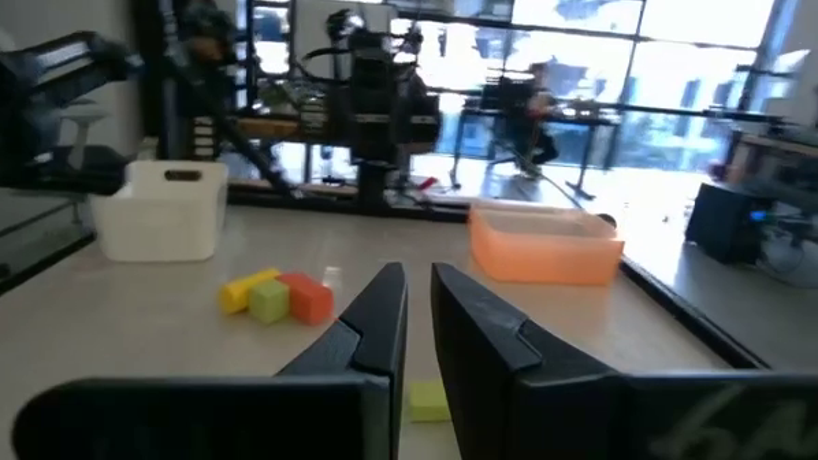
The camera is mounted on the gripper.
<question>Relative to the gripper, which way, left or right in the camera view, is the yellow block located at (234, 290)'s sideways misalignment?</question>
<answer>Left</answer>
<question>If the gripper moved sideways into the yellow block located at (234, 290), which side of the gripper, left or right, would lead into the contact, as the camera sees it?</question>
<answer>Left</answer>
